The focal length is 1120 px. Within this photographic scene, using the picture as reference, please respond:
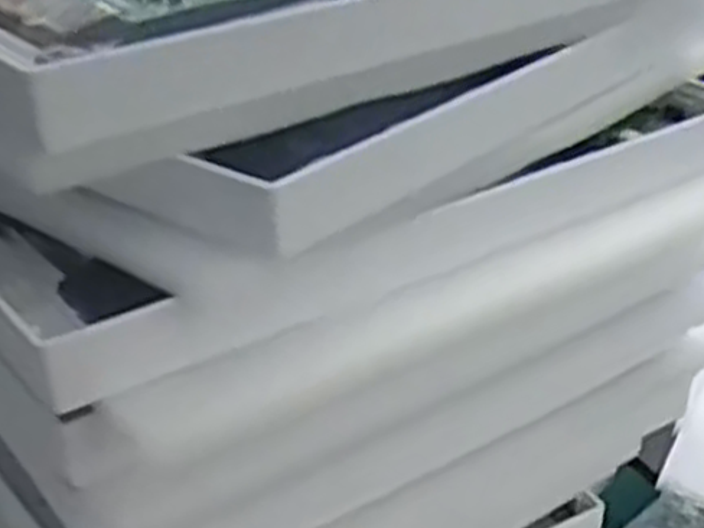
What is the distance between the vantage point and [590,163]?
0.334 meters

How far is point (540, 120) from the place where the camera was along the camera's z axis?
1.092ft

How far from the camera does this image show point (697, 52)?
39.3cm

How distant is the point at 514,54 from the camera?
32.1 cm

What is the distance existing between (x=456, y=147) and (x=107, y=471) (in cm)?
12.4

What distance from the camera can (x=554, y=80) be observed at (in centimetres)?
33.0

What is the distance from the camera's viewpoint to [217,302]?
26.7 centimetres

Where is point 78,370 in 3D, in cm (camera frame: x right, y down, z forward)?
(-6.2, 2.4, 25.9)

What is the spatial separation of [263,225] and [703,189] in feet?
0.566

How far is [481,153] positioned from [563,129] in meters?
0.044

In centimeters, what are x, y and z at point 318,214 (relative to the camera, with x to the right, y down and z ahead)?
(-0.8, -1.2, 26.9)

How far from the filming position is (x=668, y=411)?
43.0 centimetres

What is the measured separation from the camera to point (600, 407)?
40.6cm

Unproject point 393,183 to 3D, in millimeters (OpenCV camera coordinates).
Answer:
(11, -20, 287)

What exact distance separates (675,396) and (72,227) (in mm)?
242

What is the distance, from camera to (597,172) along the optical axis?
33.6cm
